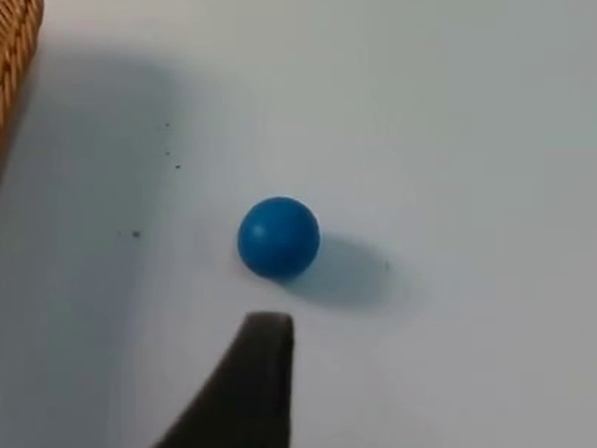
depth from camera for the ball
0.455 m

Any idea how wide the ball is?
0.042 m

